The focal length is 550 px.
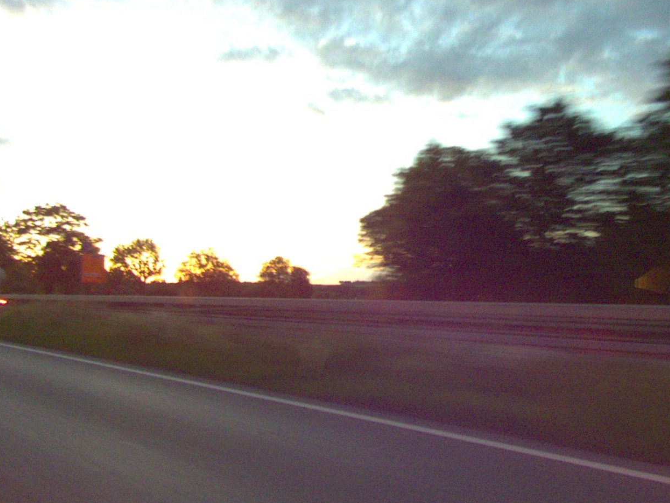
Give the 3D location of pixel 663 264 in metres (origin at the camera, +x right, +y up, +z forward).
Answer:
(10.98, -0.42, 17.77)

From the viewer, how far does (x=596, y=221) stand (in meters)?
18.8

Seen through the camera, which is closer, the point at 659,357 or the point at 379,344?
the point at 659,357

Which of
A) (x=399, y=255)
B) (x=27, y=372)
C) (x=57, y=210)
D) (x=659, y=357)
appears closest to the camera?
(x=659, y=357)

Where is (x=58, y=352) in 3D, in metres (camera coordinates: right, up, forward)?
(-6.34, -2.25, 12.73)

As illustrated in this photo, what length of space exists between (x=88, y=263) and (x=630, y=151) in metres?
43.3

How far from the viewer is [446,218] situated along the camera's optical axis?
2197 cm

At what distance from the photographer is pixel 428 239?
24662 mm

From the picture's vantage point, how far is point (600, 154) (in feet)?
62.6

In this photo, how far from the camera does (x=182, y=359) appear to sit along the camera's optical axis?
988cm

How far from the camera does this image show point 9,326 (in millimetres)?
17519

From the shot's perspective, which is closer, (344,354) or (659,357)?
(659,357)

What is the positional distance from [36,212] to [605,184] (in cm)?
5322

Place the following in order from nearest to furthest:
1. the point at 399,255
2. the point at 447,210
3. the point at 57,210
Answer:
the point at 447,210 → the point at 399,255 → the point at 57,210

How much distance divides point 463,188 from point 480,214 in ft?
4.26

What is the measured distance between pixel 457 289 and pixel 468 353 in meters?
15.1

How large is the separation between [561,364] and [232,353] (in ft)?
18.4

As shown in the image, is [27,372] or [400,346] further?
[27,372]

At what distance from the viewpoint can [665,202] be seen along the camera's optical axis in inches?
725

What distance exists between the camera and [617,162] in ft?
66.0

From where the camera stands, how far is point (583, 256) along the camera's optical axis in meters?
19.9

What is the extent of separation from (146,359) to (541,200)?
48.4 ft

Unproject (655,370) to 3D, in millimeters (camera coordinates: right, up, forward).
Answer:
(4160, -1502, 6855)
